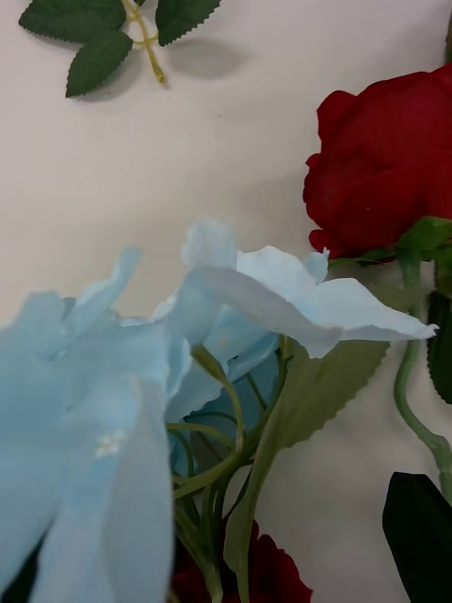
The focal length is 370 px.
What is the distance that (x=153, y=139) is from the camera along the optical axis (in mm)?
198

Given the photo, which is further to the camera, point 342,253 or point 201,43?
point 201,43

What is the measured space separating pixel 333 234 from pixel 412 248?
0.030 metres

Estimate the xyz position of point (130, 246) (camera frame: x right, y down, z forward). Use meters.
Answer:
(-0.048, -0.029, 0.190)

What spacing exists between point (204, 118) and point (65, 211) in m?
0.090

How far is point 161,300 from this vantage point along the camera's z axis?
0.186 meters

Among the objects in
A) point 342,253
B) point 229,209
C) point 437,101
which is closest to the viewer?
point 437,101

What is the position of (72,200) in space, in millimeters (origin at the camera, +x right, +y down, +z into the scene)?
(-81, -54, 196)

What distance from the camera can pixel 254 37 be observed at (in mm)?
204

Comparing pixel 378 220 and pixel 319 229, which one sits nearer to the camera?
pixel 378 220

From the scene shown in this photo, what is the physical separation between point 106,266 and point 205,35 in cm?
14.2

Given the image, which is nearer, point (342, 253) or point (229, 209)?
point (342, 253)

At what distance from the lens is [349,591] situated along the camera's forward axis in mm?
163

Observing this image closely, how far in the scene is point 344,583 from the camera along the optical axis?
0.536 ft

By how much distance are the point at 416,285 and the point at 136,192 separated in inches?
5.61

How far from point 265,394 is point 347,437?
0.044 m

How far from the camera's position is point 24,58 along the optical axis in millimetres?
209

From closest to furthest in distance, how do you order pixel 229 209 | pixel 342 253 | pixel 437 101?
pixel 437 101, pixel 342 253, pixel 229 209

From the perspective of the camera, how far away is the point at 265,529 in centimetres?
16.8

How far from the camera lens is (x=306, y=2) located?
20.6cm

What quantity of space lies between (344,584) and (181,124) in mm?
238

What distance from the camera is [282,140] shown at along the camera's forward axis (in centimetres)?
19.5

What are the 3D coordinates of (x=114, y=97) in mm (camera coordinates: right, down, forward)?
(-61, -113, 203)
